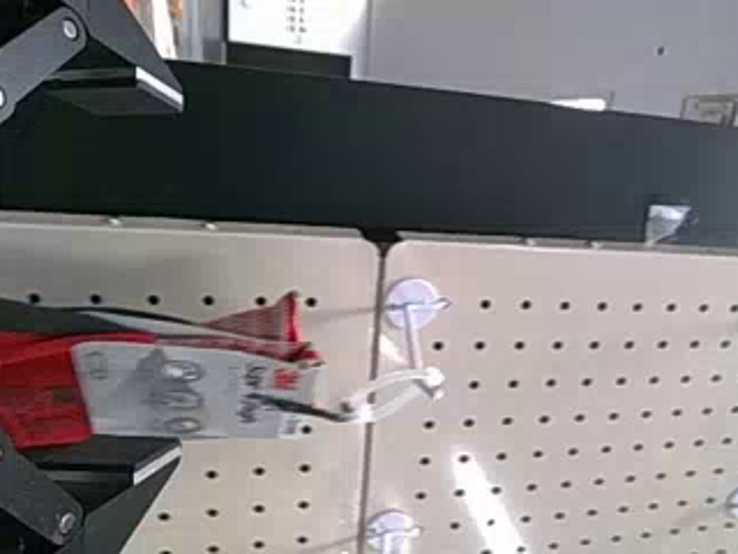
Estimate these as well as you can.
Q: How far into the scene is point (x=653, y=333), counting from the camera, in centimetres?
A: It's 34.9 centimetres away.
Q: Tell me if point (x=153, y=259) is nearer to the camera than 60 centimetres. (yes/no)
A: Yes.
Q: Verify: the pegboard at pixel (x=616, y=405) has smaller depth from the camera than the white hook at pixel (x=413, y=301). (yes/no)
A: No.
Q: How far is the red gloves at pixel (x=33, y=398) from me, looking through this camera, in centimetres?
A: 19.6 centimetres, roughly.
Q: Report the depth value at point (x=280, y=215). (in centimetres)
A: 32.3 centimetres or so.
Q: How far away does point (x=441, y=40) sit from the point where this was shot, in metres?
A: Somewhere near 1.656 metres.
